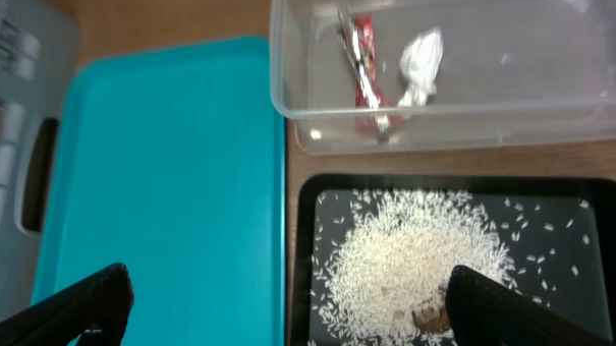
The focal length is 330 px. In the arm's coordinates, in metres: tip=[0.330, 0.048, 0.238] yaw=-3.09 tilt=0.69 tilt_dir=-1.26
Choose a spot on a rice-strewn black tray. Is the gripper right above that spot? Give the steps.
Rice-strewn black tray: at (560, 196)
Where the gripper would land: (340, 253)
Gap right in the image ≈ 0.199 m
Gap up in the image ≈ 0.051 m
Image right, in the arm's axes = (cos(yaw), sin(yaw)) = (cos(-3.09), sin(-3.09)) = (-0.999, -0.052)
Image up, in the arm's axes = (-sin(yaw), cos(yaw)) = (0.052, -0.999)
Move = gap right × image right + gap up × image up = 0.199 × (-0.999, -0.052) + 0.051 × (0.052, -0.999) = (-0.196, -0.061) m
Target = tip + move = (0.330, 0.048) + (-0.196, -0.061) = (0.134, -0.013) m
Distance to move = √((-0.196)² + (-0.061)²) = 0.205 m
Lined up (within 0.02 m)? 0.205 ≥ 0.02, so no
